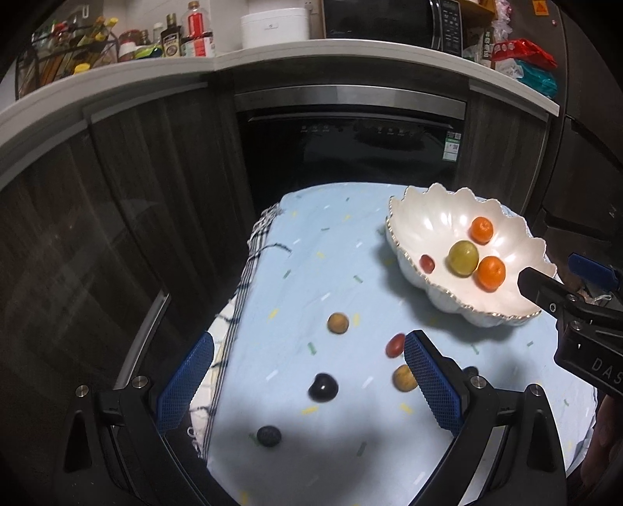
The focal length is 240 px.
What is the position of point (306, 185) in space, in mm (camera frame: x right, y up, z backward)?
(-5, 222, -638)

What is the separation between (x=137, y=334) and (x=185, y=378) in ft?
1.106

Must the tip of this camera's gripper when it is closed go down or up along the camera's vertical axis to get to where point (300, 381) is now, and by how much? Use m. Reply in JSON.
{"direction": "down", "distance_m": 0.079}

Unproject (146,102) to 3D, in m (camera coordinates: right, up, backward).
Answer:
(-0.263, 0.264, -0.254)

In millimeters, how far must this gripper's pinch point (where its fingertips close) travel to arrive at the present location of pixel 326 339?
129

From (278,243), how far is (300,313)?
0.125 m

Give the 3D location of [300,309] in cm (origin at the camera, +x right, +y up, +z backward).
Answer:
(-1.0, -5.1, -28.1)

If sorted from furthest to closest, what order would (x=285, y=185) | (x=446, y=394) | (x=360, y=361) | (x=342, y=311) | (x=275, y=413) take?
(x=285, y=185)
(x=342, y=311)
(x=360, y=361)
(x=275, y=413)
(x=446, y=394)

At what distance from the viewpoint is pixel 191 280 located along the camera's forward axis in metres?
0.469

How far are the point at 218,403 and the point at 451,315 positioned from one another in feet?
0.930

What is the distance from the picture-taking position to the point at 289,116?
499 millimetres

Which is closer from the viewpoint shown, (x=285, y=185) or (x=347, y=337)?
(x=347, y=337)

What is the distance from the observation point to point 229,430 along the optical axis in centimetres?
17.8

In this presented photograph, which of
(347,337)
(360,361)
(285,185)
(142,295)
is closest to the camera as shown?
(360,361)

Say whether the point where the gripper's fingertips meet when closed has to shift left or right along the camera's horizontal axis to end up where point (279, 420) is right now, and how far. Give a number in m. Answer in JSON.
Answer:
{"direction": "left", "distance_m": 0.026}

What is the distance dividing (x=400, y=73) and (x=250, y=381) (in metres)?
0.632

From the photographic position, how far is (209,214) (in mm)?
527

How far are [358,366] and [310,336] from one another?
0.062m

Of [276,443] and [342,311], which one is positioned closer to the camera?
[276,443]

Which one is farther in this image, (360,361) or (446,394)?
(360,361)

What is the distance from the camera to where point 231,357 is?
234mm

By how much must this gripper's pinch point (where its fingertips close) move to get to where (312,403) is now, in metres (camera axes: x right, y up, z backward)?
(0.004, -0.095, -0.070)

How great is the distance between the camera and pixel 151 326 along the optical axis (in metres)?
0.344

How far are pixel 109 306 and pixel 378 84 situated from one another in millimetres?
662

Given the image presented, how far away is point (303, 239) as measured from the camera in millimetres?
371

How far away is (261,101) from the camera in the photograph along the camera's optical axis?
0.474 meters

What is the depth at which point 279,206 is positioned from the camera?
441mm
